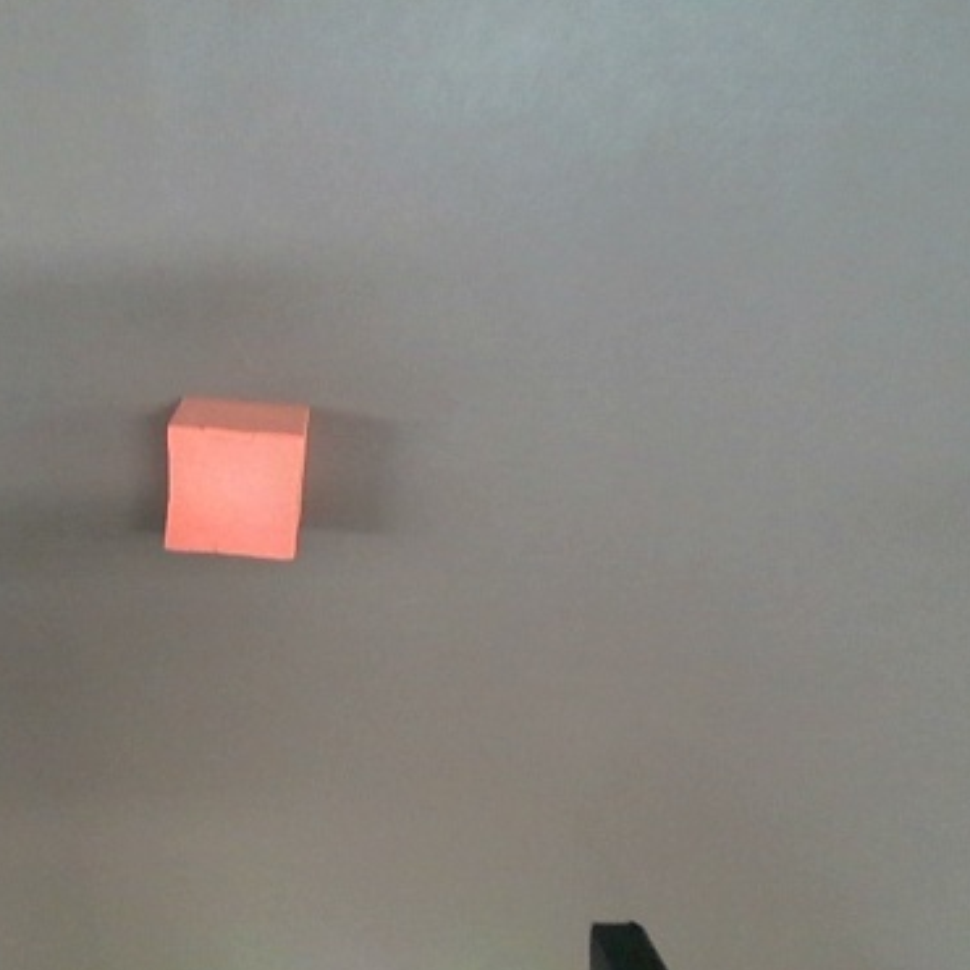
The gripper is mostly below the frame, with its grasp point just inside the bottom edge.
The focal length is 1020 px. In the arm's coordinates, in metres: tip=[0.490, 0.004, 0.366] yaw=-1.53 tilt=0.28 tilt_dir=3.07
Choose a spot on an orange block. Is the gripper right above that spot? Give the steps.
Orange block: at (234, 452)
Going straight down, the gripper lands at: (353, 411)
Offset right in the picture ≈ -0.050 m
Offset up in the picture ≈ -0.003 m
Picture right, in the arm's axes = (cos(yaw), sin(yaw)) = (cos(-1.53), sin(-1.53)) = (0.041, -0.999)
Picture up, in the arm's axes = (-sin(yaw), cos(yaw)) = (0.999, 0.041)
Move = offset right × picture right + offset up × picture up = -0.050 × (0.041, -0.999) + (-0.003) × (0.999, 0.041) = (-0.005, 0.050) m
Goal = tip + move = (0.490, 0.004) + (-0.005, 0.050) = (0.485, 0.054) m
Distance to move = √((-0.005)² + 0.050²) = 0.050 m
Lined up (within 0.02 m)? 0.050 ≥ 0.02, so no
